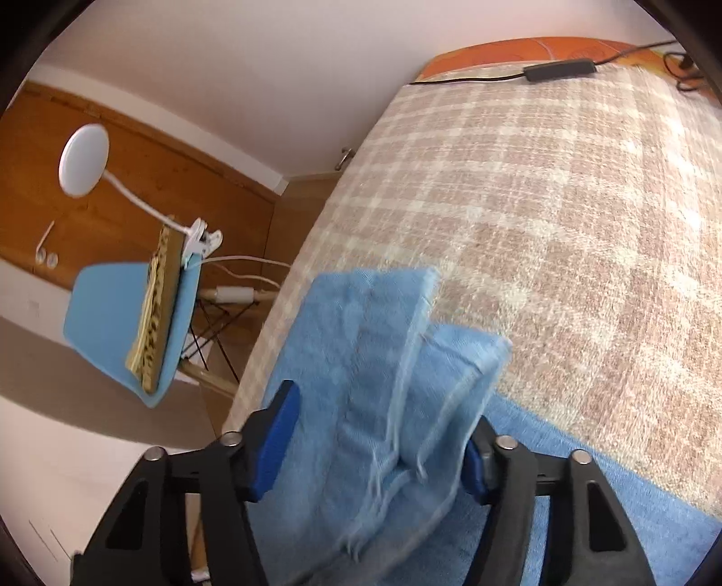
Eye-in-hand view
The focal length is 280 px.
### which is deeper the blanket seen at <564, 203> or the blue chair seen at <131, 325>
the blue chair

### Roughly how far is the blanket seen at <564, 203> from the blue chair seen at <131, 325> in the actual scene? A rough figure will do.
935 millimetres

### How much more distant than pixel <562, 378> is pixel <266, 203>? A rough figure will do.
1276 millimetres

### Which one's further back, pixel <557, 285> or pixel <483, 225>?
pixel <483, 225>

### Judging by depth only, is pixel <374, 511> nearer to the viewer than pixel <167, 185>? (yes/no)
yes

### Report the point-to-point distance between pixel <542, 428> and pixel <266, 203>. A rough figure will do.
1550 millimetres

### Tell me how far it is between pixel <562, 378> and pixel <374, 511>. A rough figure will do.
91 millimetres

